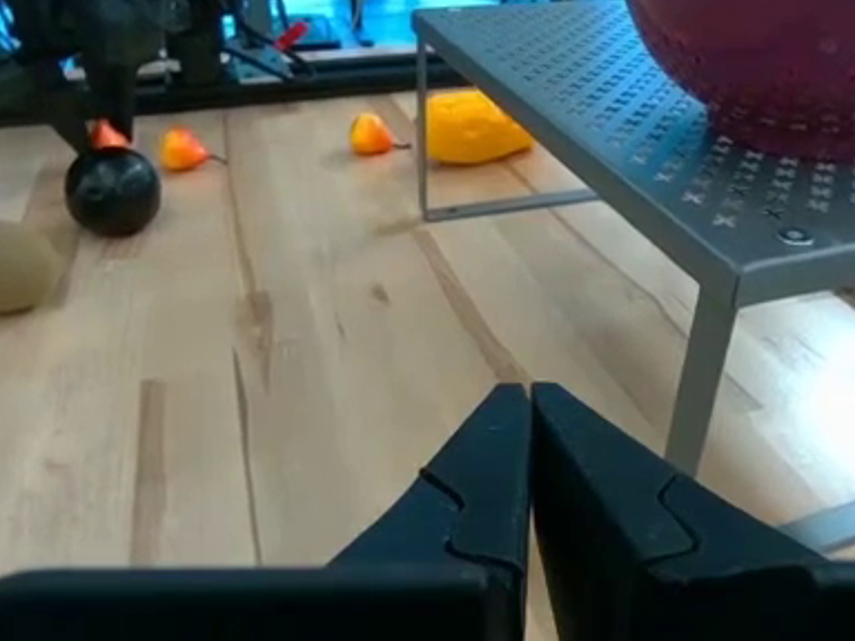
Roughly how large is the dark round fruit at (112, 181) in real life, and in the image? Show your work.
True size ≈ 5.7 cm
Edges: (112, 148), (112, 237)
Apparent size = 237 − 148 = 89 px
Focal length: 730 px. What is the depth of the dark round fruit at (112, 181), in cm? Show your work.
Depth = focal length × true size ÷ apparent size = 730 × 5.7 ÷ 89 = 46.8 cm
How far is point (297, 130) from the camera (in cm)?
64.1
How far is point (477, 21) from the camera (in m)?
0.407
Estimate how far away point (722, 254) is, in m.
0.185
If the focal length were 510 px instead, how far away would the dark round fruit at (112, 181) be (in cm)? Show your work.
Depth = focal length × true size ÷ apparent size = 510 × 5.7 ÷ 89 = 32.7 cm
